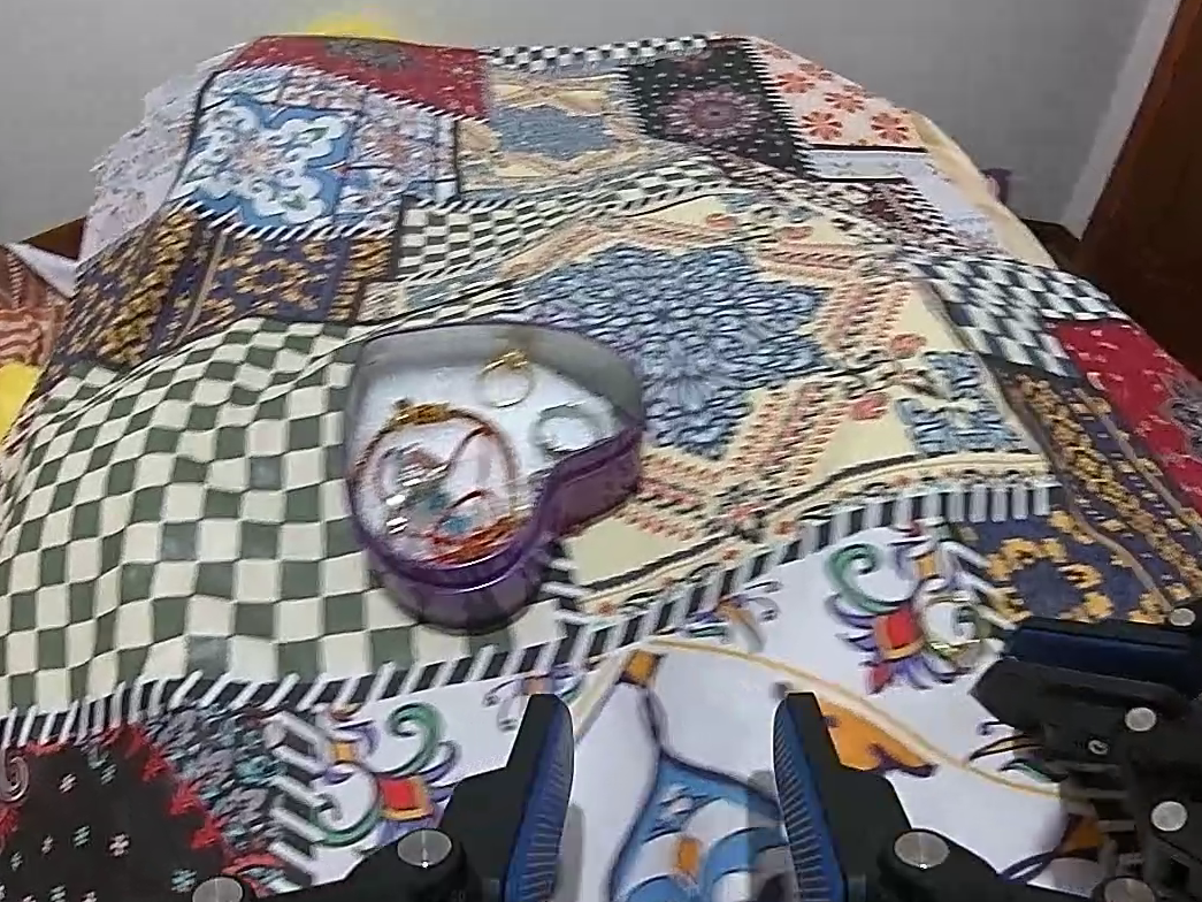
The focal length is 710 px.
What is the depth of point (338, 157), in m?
0.40
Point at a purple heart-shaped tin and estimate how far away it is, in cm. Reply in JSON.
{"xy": [490, 589], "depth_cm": 19.8}
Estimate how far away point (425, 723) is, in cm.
18.3
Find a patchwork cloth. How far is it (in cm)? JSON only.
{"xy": [789, 278], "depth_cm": 30.0}
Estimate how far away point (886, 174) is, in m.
0.57
